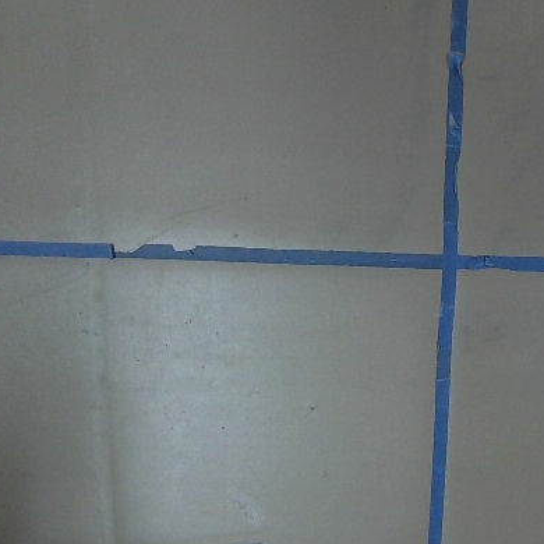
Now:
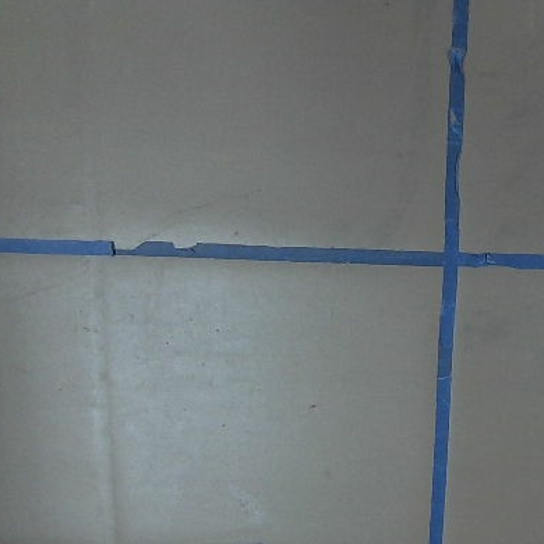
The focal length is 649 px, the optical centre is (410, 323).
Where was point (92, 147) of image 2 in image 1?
[92, 150]
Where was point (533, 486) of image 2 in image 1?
[532, 488]
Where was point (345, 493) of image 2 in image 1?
[344, 495]
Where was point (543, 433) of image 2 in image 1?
[541, 435]
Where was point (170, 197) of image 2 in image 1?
[170, 200]
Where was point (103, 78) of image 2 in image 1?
[103, 82]
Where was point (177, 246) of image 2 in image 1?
[177, 248]
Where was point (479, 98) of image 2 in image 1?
[477, 101]
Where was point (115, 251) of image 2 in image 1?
[114, 254]
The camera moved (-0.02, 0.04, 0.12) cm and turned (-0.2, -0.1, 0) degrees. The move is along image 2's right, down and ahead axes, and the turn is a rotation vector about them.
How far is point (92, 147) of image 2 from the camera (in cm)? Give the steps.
In image 1: (92, 150)
Lens distortion: small
With the camera's turn undone = (92, 150) rotated by (0.2, 0.1, 0) degrees = (93, 148)
Parallax in x = 93 − 92 = 1 px, too small to triangulate
Depth ≈ 43.3 cm
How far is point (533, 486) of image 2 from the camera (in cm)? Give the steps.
In image 1: (532, 488)
Lens distortion: small
With the camera's turn undone = (532, 488) rotated by (0.2, 0.1, 0) degrees = (533, 486)
Parallax in x = 533 − 533 = 0 px, too small to triangulate
Depth ≈ 47.8 cm
